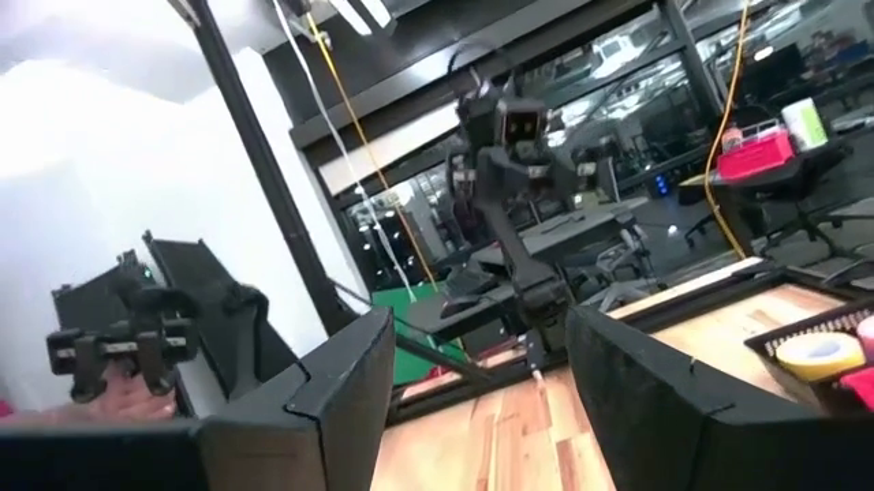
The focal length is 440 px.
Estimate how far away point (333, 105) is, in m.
3.650
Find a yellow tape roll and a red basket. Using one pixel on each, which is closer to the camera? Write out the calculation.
Yellow tape roll: pixel (824, 353), depth ~ 40.5 cm
Red basket: pixel (766, 150), depth ~ 226.4 cm
Compare the depths: 40.5 < 226.4
Closer: yellow tape roll
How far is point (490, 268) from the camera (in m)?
1.391
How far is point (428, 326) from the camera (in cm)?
126.0
